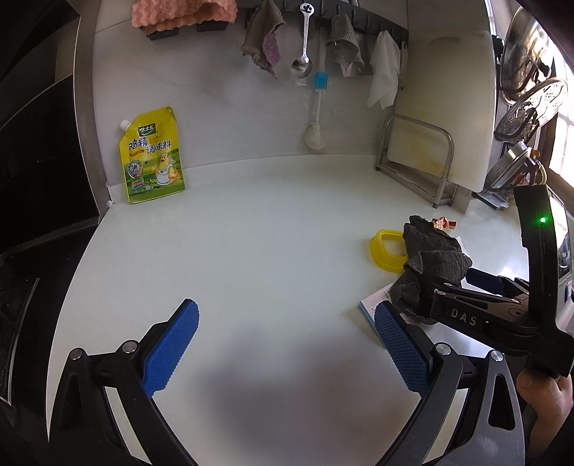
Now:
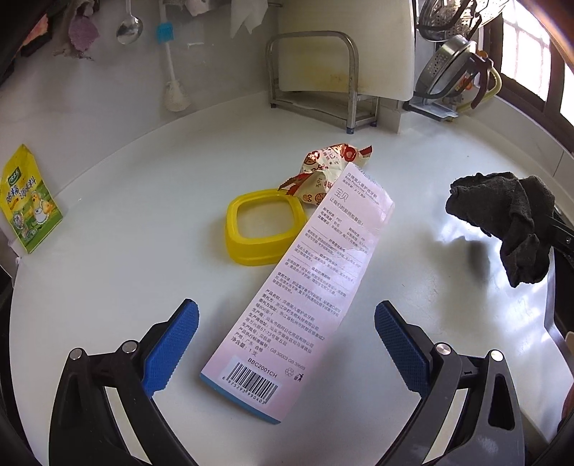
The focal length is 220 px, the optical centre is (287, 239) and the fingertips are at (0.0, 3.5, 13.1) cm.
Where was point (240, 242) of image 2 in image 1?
[389, 254]
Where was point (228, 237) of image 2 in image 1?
[379, 250]
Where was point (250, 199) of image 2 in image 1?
[388, 233]
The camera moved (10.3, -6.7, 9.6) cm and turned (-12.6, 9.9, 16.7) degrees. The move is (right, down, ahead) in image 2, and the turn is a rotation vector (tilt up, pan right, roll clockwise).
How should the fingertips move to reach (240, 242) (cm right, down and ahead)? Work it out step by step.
Match in image 1: (389, 254)
Lens distortion: too large to triangulate
Depth ~ 15.6 cm
Right of the camera = (x - centre x) * depth / focal length = (240 - 287) * 15.6 / 220 = -3.3 cm
Down from the camera = (y - centre y) * depth / focal length = (242 - 239) * 15.6 / 220 = 0.2 cm
From the fingertips = (right, down, depth) - fingertips = (-3.3, 0.2, 15.6) - (0.0, 3.5, 13.1) = (-3.3, -3.3, 2.5) cm
Would closing now pinch that exact spot? no
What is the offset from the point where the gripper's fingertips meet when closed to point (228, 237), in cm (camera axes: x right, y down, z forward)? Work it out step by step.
Match in image 1: (379, 250)
Lens distortion: too large to triangulate
Depth ~ 16.0 cm
Right of the camera = (x - centre x) * depth / focal length = (228 - 287) * 16.0 / 220 = -4.3 cm
Down from the camera = (y - centre y) * depth / focal length = (237 - 239) * 16.0 / 220 = -0.1 cm
From the fingertips = (right, down, depth) - fingertips = (-4.3, -0.1, 16.0) - (0.0, 3.5, 13.1) = (-4.3, -3.6, 2.9) cm
Would closing now pinch that exact spot? no
